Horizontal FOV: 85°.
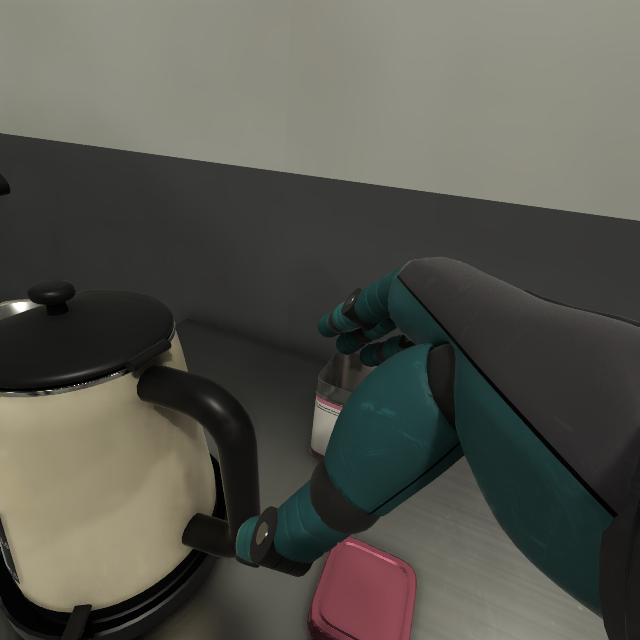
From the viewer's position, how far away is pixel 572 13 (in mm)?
327

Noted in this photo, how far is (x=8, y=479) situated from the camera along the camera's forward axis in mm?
196

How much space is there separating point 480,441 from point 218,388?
0.537 feet

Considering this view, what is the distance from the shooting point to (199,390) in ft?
0.641

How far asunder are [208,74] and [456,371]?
564mm

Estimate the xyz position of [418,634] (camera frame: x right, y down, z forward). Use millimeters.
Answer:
(78, 248, 273)

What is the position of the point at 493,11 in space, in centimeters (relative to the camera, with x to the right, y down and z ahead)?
(17.4, -30.9, 34.6)

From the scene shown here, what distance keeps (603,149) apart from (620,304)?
17.6cm

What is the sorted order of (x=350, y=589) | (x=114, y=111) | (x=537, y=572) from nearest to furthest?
(x=350, y=589)
(x=537, y=572)
(x=114, y=111)

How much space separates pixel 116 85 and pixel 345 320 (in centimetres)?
61.0

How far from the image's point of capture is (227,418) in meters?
0.194

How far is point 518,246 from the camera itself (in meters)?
0.422

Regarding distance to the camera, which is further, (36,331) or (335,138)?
(335,138)

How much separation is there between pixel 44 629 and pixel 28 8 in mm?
807

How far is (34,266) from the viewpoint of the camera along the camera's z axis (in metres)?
0.809

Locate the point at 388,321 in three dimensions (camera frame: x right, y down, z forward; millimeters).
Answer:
(36, 1, 184)

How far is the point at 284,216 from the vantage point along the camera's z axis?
521 mm

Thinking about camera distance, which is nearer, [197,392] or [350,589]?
[197,392]

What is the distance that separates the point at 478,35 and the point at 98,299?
440 mm

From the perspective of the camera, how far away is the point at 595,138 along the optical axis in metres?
0.356

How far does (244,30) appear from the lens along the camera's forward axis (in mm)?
438

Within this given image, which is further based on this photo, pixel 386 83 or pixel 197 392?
pixel 386 83

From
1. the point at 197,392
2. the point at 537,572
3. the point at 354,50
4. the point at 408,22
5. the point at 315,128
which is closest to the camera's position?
the point at 197,392
